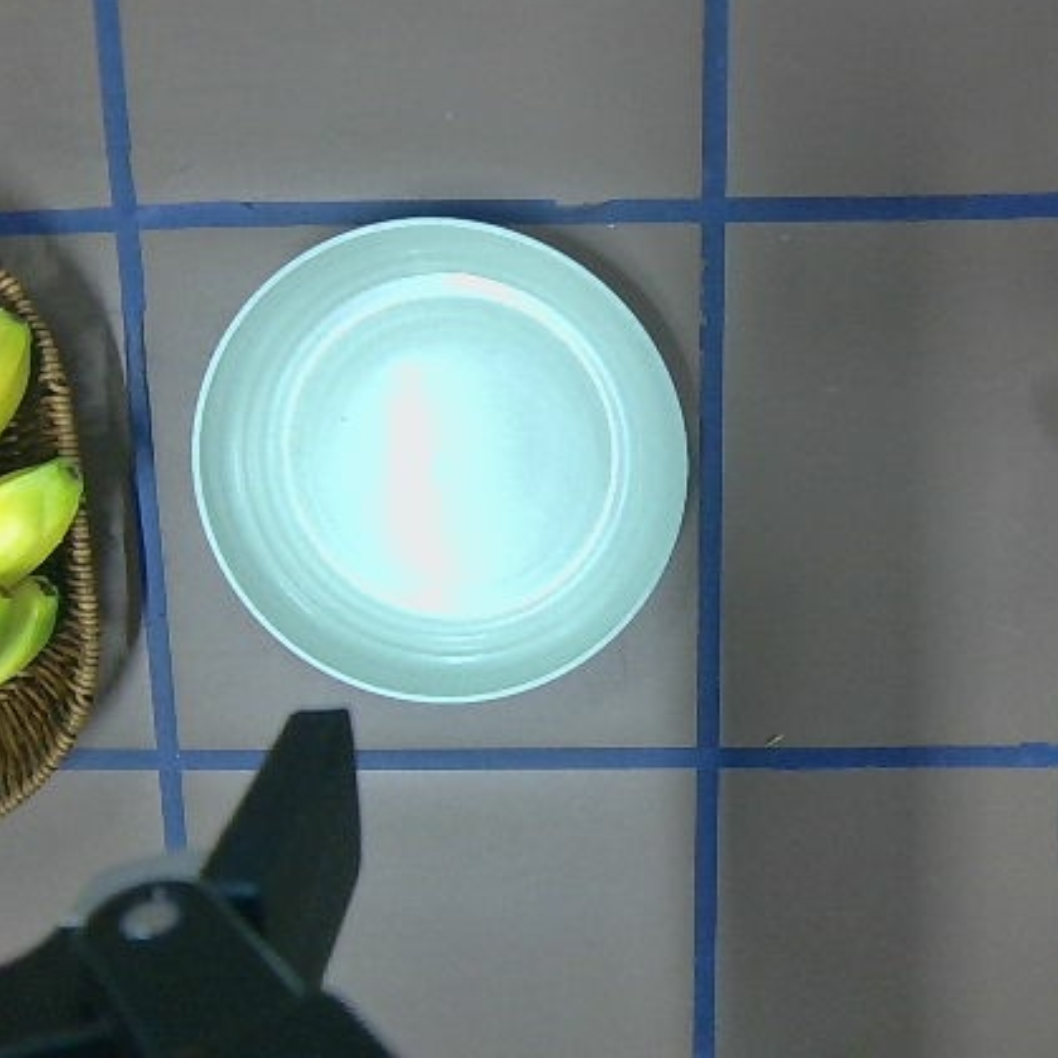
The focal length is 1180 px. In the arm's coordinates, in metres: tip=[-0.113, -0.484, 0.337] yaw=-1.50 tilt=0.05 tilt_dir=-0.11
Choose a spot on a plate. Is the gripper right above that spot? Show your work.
Plate: at (443, 438)
Going straight down, the gripper lands at: (664, 416)
Error right in the image ≈ -0.092 m
Error up in the image ≈ -0.010 m
Image right, in the arm's axes = (cos(yaw), sin(yaw)) = (cos(-1.50), sin(-1.50)) = (0.071, -0.997)
Image up, in the arm's axes = (-sin(yaw), cos(yaw)) = (0.997, 0.071)
Move = error right * image right + error up * image up = -0.092 * (0.071, -0.997) + (-0.010) * (0.997, 0.071) = (-0.017, 0.091) m
Target = tip + move = (-0.113, -0.484) + (-0.017, 0.091) = (-0.130, -0.393) m
Distance to move = sqrt((-0.017)^2 + 0.091^2) = 0.093 m
Lined up (within 0.02 m)? 0.093 >= 0.02, so no
